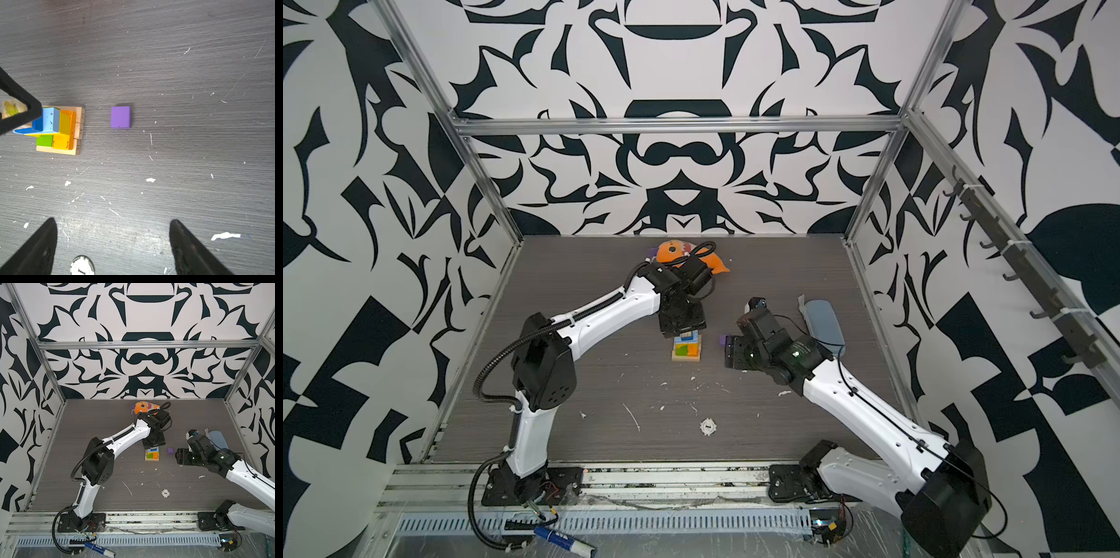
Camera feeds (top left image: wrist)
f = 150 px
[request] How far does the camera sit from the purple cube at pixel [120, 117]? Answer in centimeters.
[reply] 23.3 centimeters
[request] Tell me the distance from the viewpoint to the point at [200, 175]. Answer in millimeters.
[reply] 230 millimeters
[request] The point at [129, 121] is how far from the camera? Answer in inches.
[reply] 9.1 inches
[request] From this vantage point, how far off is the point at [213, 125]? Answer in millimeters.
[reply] 236 millimeters
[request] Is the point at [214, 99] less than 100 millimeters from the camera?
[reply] no
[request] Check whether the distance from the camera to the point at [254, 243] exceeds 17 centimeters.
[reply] yes
